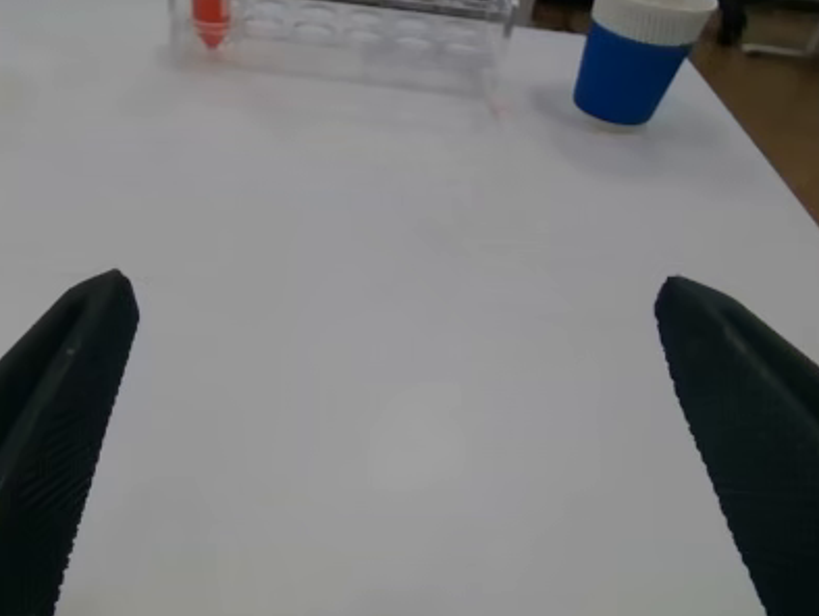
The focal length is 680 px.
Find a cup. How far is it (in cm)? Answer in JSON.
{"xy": [653, 9], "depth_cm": 42.2}
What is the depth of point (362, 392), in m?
0.294
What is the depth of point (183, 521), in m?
0.243
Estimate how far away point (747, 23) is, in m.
2.970
